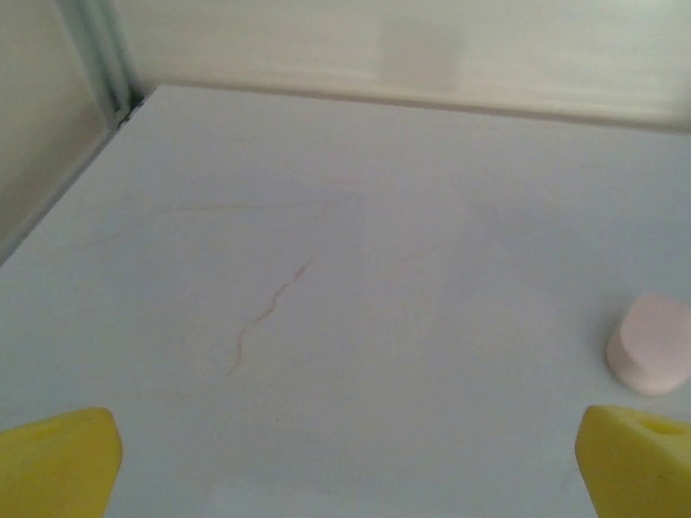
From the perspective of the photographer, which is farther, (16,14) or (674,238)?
(16,14)

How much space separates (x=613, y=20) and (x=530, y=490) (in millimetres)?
386

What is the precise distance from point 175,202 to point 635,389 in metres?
0.329

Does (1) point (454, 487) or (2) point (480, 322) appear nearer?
(1) point (454, 487)

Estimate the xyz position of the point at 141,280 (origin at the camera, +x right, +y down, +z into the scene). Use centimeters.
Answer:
(-13.6, 1.4, 30.0)

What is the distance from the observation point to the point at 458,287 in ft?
0.974

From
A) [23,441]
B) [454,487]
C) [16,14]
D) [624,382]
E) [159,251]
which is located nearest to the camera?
[23,441]

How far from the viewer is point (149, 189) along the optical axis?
362 mm

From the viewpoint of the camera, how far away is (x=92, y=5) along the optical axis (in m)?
0.427

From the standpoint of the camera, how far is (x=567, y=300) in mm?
290

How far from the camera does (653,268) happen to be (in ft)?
1.010

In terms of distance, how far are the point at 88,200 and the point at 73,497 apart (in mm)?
325

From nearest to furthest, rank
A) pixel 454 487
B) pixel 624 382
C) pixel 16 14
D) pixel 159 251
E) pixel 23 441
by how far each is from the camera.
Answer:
1. pixel 23 441
2. pixel 454 487
3. pixel 624 382
4. pixel 159 251
5. pixel 16 14

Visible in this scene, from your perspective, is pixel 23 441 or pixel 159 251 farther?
pixel 159 251

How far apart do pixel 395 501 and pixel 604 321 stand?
6.64 inches

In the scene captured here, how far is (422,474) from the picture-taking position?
22.0 centimetres

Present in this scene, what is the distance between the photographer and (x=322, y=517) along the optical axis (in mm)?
208

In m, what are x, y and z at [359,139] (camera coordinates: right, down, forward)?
(0.012, -0.106, 0.407)

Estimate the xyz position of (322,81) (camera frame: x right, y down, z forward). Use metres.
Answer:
(-0.024, -0.181, 0.466)

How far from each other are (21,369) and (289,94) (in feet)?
1.145

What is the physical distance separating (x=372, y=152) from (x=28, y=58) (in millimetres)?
308

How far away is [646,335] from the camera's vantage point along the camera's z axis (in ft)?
0.802

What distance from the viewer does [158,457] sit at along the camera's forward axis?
0.225 metres
